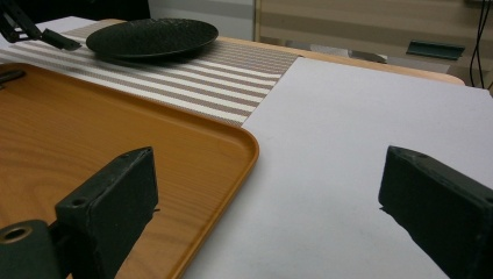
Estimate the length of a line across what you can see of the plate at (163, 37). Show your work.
True size ≈ 20.2 cm
Opposite edges: (86, 42), (217, 34)
Apparent size = √((217 - 86)² + (42 - 34)²) = 131 px
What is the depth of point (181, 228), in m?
0.159
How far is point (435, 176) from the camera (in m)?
0.073
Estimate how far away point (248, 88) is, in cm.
31.5
